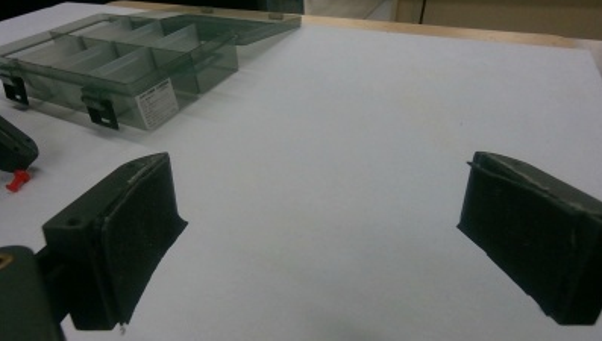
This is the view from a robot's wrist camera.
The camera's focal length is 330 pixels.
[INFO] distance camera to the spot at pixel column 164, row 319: 14.6 centimetres
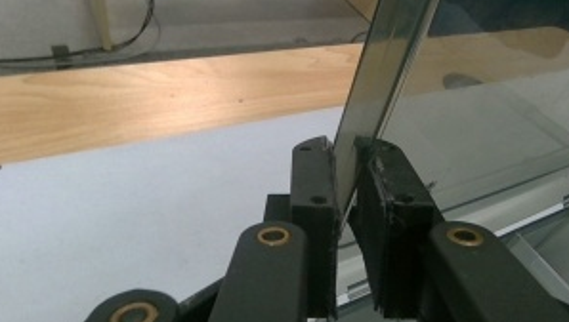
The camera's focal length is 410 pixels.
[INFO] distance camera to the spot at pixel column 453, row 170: 16.2 centimetres
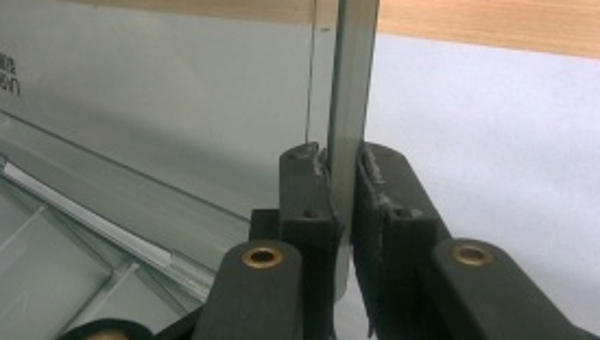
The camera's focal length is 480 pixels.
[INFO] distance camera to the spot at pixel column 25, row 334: 16.4 centimetres
